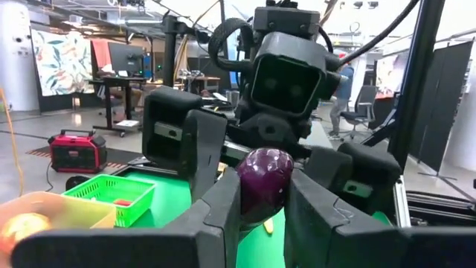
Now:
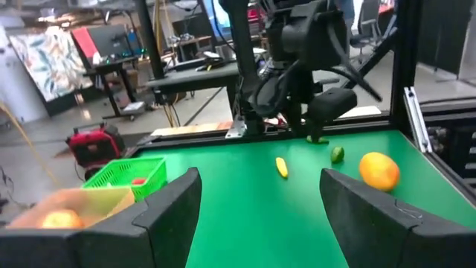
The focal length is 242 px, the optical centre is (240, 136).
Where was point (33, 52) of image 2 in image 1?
[49, 49]
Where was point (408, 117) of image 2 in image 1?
[394, 201]
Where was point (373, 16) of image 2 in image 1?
[370, 100]
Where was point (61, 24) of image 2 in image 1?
[83, 32]
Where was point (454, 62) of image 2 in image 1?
[437, 160]
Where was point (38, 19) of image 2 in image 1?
[64, 22]
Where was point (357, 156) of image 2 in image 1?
hidden
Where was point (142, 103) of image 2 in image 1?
[137, 122]
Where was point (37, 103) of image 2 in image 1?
[32, 95]
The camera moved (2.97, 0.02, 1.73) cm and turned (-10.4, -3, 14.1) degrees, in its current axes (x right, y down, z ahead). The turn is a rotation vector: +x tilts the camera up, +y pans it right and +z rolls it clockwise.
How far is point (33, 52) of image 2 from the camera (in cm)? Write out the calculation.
Same point in image 1: (49, 49)
Lens distortion: small
Corrected for the turn = (49, 49) rotated by (10.4, 3, -14.1) degrees = (36, 52)
Parallax in x = 36 − 33 = 3 px, too small to triangulate
Depth ≈ 431.9 cm
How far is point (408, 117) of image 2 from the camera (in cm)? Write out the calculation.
Same point in image 1: (394, 201)
Lens distortion: small
Corrected for the turn = (394, 201) rotated by (10.4, 3, -14.1) degrees = (416, 116)
Parallax in x = 416 − 408 = 8 px, too small to triangulate
Depth ≈ 53.3 cm
